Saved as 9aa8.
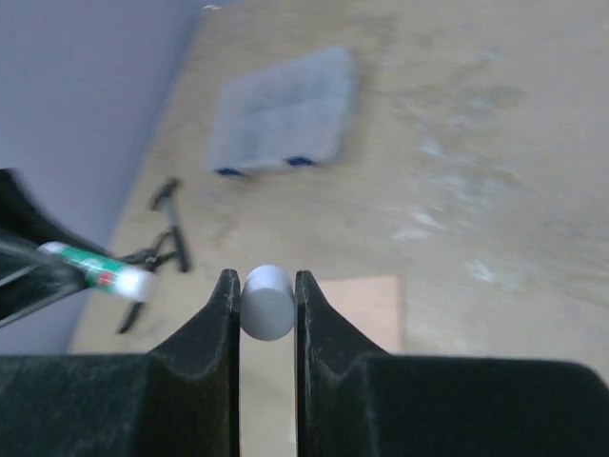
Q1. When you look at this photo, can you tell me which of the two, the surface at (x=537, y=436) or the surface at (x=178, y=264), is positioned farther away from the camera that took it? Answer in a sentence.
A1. The surface at (x=178, y=264) is deeper.

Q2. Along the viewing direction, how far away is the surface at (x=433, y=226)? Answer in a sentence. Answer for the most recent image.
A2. The depth is 39.1 centimetres.

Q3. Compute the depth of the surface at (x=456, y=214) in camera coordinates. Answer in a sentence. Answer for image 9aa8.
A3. It's about 38.1 centimetres away.

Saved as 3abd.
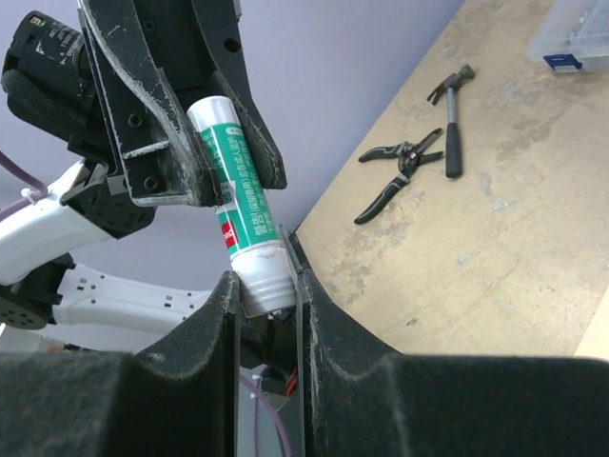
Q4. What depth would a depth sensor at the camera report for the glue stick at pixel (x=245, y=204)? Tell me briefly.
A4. Close to 14.1 centimetres.

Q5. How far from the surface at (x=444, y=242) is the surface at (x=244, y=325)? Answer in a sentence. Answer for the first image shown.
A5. They're about 32.0 centimetres apart.

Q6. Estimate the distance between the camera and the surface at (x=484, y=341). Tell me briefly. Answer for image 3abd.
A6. 39.7 centimetres.

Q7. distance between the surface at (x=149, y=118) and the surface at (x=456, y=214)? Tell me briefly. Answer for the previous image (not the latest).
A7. Around 62.3 centimetres, point to point.

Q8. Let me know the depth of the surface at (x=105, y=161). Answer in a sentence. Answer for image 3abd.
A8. The surface at (x=105, y=161) sits about 29.4 centimetres away.

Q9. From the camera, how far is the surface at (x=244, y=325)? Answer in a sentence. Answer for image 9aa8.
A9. It's about 9.1 centimetres away.

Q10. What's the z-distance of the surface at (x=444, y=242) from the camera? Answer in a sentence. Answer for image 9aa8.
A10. It's roughly 38.0 centimetres from the lens.

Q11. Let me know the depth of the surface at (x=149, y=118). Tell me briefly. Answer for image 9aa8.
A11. Maybe 77.9 centimetres.

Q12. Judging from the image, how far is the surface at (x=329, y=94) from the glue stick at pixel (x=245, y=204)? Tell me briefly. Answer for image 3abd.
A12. Somewhere around 61.9 centimetres.

